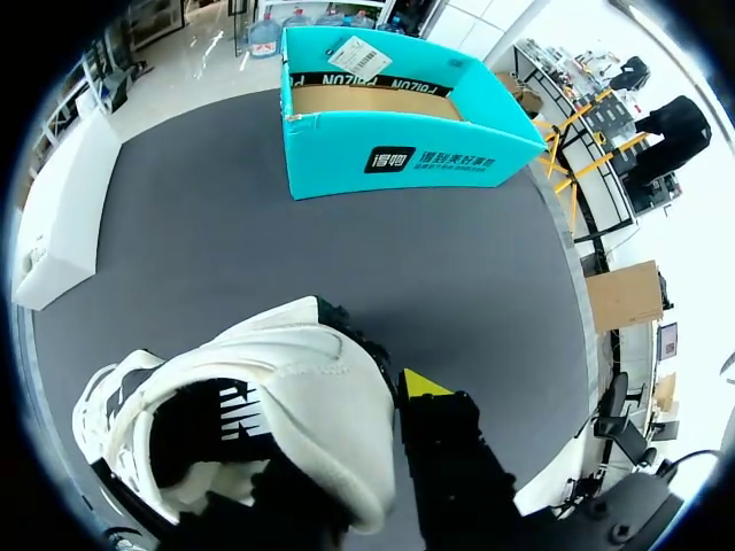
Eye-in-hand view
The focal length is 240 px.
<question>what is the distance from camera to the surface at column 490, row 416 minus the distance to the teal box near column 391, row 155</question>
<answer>7.1 centimeters.</answer>
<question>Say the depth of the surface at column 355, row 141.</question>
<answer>22.7 centimeters.</answer>
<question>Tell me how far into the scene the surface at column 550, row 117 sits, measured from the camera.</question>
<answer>191.3 centimeters.</answer>
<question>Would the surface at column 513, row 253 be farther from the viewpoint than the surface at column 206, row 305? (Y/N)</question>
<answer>Y.</answer>
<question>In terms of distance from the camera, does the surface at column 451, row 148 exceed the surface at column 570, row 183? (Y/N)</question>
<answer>N.</answer>
